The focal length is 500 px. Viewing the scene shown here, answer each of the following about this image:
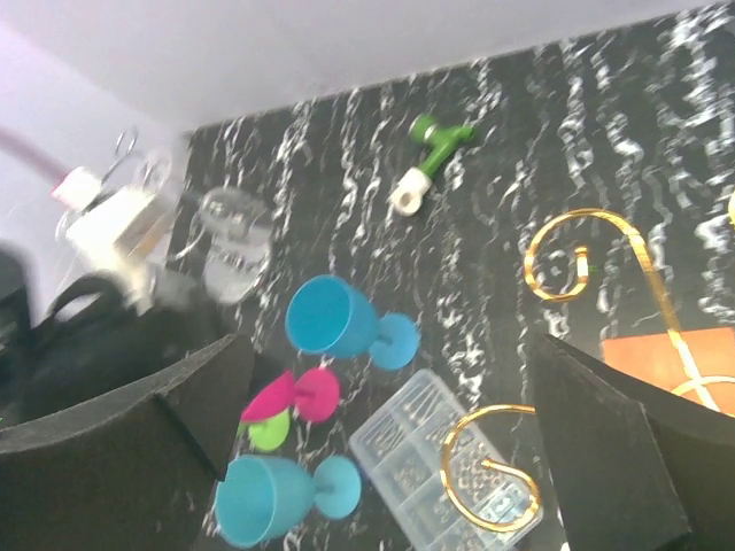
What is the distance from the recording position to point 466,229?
0.650m

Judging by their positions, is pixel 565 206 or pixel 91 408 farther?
pixel 565 206

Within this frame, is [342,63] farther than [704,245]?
Yes

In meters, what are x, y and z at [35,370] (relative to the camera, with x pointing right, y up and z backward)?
(-0.186, -0.053, -0.288)

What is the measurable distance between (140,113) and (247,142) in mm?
240

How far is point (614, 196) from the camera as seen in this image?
22.18 inches

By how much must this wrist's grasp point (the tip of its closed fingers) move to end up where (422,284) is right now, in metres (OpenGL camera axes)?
(0.067, 0.009, -0.512)

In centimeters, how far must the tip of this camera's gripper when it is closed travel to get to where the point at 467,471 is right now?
43.6

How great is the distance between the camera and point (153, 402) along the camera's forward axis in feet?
0.308

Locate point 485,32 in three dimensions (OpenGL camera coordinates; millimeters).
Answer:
(162, 332, -673)

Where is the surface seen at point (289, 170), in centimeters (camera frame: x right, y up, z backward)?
(-12.9, 17.7, -84.8)

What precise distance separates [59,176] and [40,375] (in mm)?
689

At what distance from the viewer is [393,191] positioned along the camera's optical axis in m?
0.726

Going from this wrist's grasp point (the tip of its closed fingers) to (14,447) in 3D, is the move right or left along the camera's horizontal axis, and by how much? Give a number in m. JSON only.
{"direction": "left", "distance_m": 0.054}

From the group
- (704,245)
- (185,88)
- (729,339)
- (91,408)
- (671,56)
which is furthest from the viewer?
(185,88)

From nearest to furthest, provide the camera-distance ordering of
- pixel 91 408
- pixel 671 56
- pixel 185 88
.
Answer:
pixel 91 408, pixel 671 56, pixel 185 88

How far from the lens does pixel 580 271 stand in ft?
1.831

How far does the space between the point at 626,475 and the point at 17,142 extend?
959 millimetres

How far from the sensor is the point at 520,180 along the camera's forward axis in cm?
63.0

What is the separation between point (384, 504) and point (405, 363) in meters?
0.173

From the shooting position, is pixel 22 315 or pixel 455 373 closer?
pixel 22 315

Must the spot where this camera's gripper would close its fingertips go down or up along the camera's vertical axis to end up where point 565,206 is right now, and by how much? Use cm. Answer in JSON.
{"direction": "up", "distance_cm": 10.5}

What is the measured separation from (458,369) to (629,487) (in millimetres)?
528

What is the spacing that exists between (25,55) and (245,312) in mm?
534

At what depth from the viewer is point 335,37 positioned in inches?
28.56

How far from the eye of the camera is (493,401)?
570mm

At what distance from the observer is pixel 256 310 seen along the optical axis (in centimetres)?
79.8
